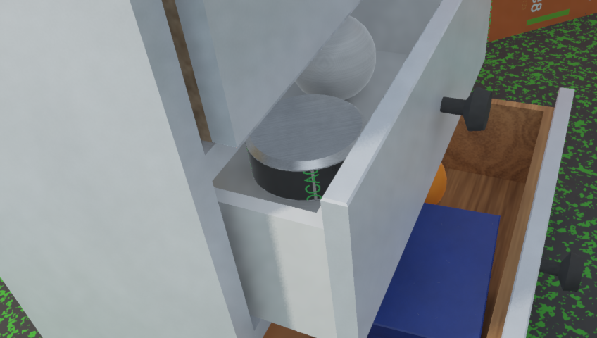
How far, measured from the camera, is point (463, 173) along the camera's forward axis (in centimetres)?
56.9

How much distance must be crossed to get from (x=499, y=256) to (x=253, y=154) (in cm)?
24.3

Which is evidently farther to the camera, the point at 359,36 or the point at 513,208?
the point at 513,208

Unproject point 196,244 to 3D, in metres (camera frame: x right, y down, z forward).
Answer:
(-0.045, 0.033, 0.252)

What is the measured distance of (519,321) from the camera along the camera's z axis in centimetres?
31.7

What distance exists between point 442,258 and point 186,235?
196 mm

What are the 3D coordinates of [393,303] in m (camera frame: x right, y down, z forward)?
(0.059, 0.084, 0.356)

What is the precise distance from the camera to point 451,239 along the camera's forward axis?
0.391m

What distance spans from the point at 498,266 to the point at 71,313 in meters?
0.333

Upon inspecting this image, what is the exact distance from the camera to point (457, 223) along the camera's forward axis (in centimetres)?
40.1

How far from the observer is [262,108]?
245mm

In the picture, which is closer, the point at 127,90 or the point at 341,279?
the point at 127,90

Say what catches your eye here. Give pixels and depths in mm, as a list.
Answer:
- ball [341, 63]: 422 mm

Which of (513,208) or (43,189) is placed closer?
(43,189)

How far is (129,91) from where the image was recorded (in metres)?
0.205

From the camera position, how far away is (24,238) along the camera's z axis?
332 millimetres

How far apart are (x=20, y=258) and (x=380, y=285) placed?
0.223 meters

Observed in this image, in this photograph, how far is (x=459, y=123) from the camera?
21.18 inches
